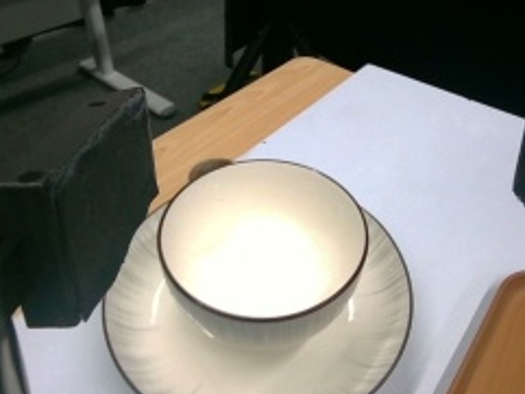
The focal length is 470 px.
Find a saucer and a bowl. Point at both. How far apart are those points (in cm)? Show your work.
Saucer: pixel (179, 364), depth ≈ 25.6 cm
Bowl: pixel (253, 220), depth ≈ 29.4 cm
Gap across the image ≈ 8.1 cm
Depth gap = 29.4 - 25.6 = 3.8 cm
Total distance = √(gap across the image² + depth gap²) = √(8.1² + 3.8²) = 8.9 cm
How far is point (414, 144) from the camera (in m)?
0.452
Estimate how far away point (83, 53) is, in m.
2.000
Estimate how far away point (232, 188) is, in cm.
29.4
